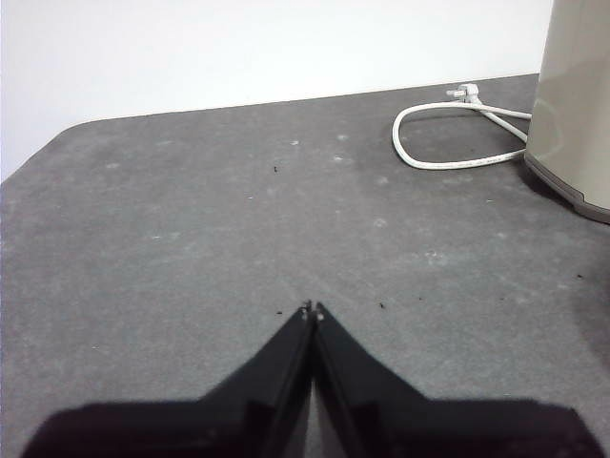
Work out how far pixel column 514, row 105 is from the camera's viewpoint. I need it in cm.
63.1
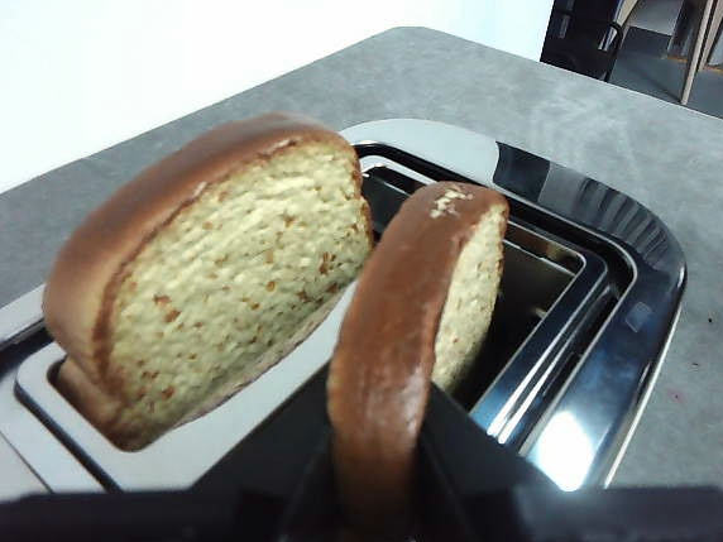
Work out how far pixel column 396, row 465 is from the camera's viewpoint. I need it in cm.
9.0
